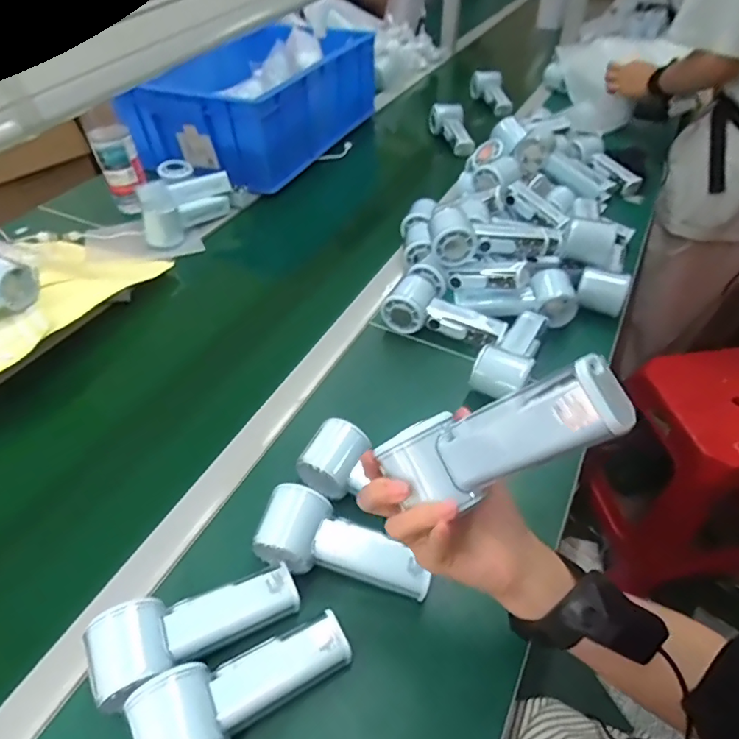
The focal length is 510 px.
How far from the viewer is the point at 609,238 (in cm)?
70.1

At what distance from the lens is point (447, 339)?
64.7 cm

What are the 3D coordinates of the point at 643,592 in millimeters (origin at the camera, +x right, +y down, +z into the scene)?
(635, 517, 1175)

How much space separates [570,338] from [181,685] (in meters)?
0.569

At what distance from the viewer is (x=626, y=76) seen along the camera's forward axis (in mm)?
1042

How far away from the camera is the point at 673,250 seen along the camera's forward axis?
37.98 inches

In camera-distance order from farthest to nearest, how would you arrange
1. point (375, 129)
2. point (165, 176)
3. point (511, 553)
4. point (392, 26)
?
1. point (392, 26)
2. point (375, 129)
3. point (165, 176)
4. point (511, 553)

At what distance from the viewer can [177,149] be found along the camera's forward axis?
3.230 feet

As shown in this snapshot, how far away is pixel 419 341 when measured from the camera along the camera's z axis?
0.663 meters

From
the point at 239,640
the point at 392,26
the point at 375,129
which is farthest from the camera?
the point at 392,26

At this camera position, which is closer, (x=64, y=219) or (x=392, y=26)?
(x=64, y=219)

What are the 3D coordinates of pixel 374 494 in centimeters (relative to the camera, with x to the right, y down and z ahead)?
(0.3, 7.5, 30.3)

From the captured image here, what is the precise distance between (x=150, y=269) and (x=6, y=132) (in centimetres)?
55.8

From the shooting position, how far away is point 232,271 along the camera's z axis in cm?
101.4

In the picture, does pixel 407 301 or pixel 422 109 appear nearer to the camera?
pixel 407 301

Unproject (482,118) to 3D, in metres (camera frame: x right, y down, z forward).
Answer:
(0.305, -0.678, 1.367)

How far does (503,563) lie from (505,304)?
398 millimetres

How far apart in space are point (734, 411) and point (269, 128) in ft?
3.258

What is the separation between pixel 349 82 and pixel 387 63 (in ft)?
1.113

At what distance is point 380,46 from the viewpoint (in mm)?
1385

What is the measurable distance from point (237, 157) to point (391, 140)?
0.702m

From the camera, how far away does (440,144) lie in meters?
1.159
